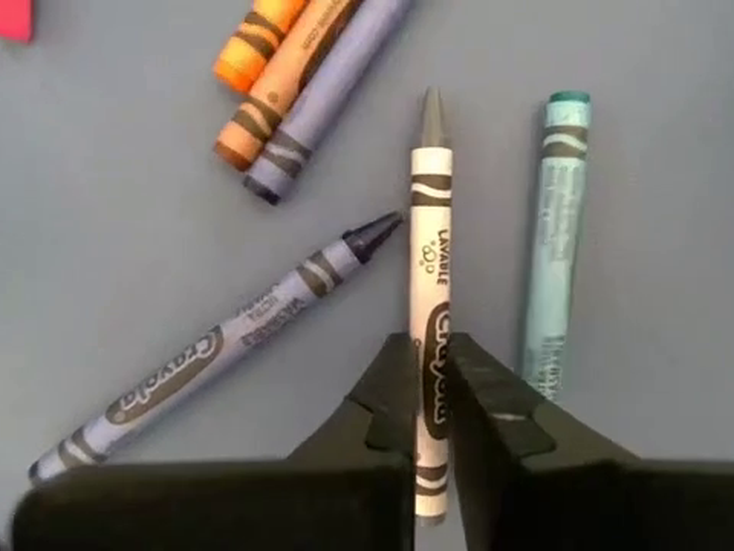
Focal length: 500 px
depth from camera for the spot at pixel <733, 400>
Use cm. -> 11.3 cm
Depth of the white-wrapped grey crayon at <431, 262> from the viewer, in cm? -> 10.1 cm
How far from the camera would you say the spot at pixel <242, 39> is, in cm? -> 10.0 cm
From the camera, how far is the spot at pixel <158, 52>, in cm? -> 10.6 cm
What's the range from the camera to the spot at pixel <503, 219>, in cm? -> 10.9 cm
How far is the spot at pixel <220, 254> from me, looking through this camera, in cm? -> 11.0 cm
